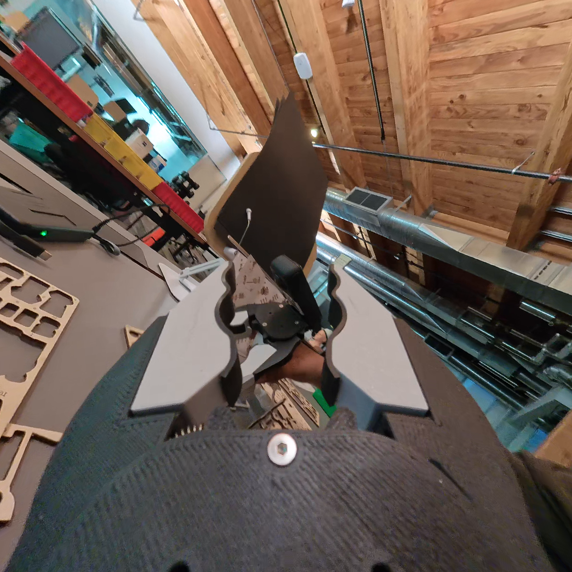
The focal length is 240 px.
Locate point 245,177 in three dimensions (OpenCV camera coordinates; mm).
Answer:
(-78, -208, 459)

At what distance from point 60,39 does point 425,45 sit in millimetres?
2893

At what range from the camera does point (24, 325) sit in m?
0.166

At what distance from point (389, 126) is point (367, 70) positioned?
68.8cm

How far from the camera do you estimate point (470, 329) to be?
14.087 ft

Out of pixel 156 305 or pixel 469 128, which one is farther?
pixel 469 128

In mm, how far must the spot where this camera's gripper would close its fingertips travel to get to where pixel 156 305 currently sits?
290

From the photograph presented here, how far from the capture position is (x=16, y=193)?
0.838 feet

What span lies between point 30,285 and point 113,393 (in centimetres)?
21.5

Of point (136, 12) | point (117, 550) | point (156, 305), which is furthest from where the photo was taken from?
point (136, 12)

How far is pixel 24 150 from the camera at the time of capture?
2.492 m

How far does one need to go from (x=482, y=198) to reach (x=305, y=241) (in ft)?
11.137

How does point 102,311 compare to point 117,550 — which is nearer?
point 117,550

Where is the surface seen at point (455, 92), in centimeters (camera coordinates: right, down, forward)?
(163.1, -186.9, 231.5)

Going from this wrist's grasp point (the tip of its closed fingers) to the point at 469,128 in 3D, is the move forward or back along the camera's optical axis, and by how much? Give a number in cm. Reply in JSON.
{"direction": "forward", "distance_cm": 230.6}

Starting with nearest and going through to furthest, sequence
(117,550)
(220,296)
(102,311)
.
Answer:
(117,550) < (220,296) < (102,311)

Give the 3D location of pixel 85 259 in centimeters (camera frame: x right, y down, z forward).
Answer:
(-25.7, -3.4, 30.6)

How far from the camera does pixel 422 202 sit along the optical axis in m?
3.386

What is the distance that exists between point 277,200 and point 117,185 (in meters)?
1.628

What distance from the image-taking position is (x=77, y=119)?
48.54 inches

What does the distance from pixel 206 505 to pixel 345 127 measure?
14.149 feet

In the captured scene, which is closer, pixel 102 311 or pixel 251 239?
pixel 102 311

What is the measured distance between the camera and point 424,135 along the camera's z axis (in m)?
2.751

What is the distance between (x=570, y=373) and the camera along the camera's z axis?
2.924m

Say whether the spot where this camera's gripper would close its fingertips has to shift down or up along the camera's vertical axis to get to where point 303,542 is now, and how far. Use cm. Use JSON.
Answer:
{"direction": "down", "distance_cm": 5.6}

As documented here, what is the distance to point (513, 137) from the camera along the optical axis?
88.07 inches

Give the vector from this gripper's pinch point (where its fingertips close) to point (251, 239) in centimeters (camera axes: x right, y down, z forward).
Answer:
(-7.0, -8.0, 33.5)
